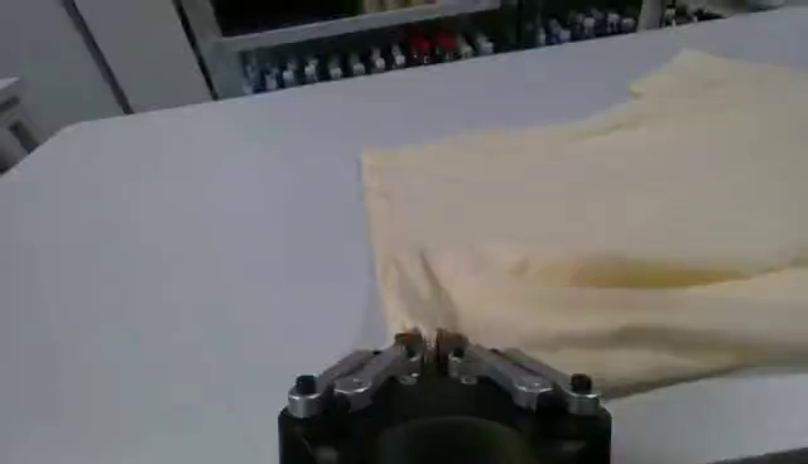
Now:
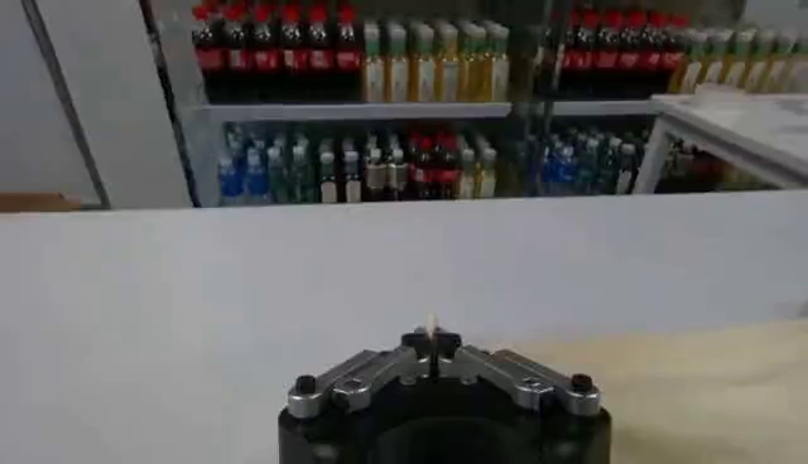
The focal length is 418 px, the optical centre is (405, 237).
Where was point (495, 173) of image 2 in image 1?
hidden
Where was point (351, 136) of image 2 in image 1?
[356, 51]
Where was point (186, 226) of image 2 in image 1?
[226, 110]
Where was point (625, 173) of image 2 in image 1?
hidden
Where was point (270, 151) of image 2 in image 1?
[285, 74]
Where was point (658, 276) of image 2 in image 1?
[582, 91]
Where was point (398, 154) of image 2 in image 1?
[400, 60]
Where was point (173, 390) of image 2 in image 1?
[238, 184]
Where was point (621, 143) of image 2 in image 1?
[620, 18]
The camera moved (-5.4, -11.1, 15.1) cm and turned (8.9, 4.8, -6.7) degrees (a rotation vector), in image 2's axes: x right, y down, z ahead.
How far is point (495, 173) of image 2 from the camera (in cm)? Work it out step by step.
Match in image 1: hidden, so can't triangulate
Depth: about 134.9 cm
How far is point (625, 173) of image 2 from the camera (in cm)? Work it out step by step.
Match in image 1: hidden, so can't triangulate
Depth: about 136.5 cm
